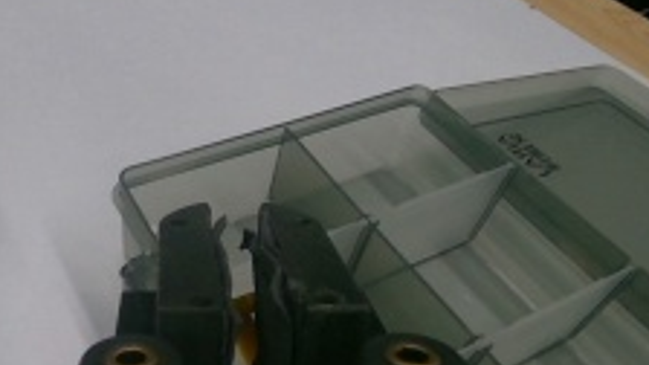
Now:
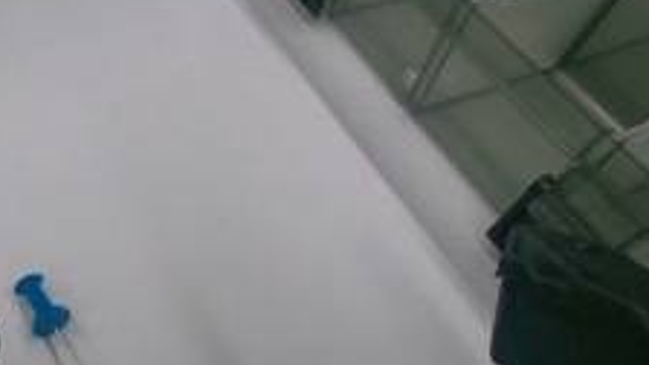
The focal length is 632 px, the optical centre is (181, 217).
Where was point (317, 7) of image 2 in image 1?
hidden
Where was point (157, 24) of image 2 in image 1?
out of view
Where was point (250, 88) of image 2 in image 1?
out of view
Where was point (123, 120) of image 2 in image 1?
out of view
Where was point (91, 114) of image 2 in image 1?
out of view
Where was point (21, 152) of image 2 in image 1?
out of view
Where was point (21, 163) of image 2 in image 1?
out of view
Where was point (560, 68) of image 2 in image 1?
out of view
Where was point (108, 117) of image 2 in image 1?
out of view
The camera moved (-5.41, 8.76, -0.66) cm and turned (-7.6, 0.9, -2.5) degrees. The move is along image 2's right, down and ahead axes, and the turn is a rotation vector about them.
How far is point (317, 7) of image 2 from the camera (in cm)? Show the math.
Match in image 1: hidden, so can't triangulate
Estimated depth ≈ 20.6 cm
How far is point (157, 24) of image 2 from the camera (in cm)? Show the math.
Match in image 1: out of view, so can't triangulate
Estimated depth ≈ 20.8 cm
